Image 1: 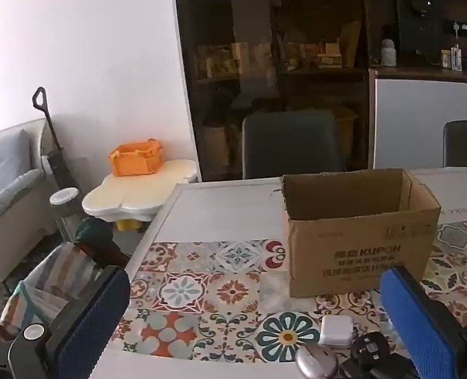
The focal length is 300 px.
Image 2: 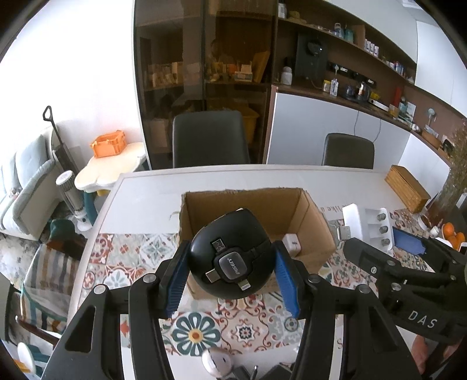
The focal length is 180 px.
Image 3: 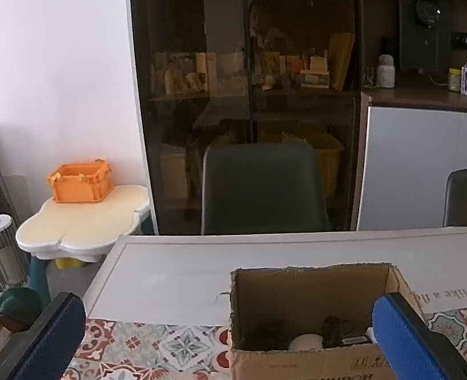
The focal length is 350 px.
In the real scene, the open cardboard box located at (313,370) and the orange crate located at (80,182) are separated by 1473 millimetres, point to point.
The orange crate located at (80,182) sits 1552 millimetres from the camera.
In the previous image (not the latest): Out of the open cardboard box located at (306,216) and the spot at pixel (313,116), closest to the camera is the open cardboard box located at (306,216).
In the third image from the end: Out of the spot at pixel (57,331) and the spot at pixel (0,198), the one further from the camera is the spot at pixel (0,198).
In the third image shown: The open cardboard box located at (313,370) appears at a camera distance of 351 millimetres.
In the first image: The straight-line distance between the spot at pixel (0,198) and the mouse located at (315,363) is 1870 millimetres.
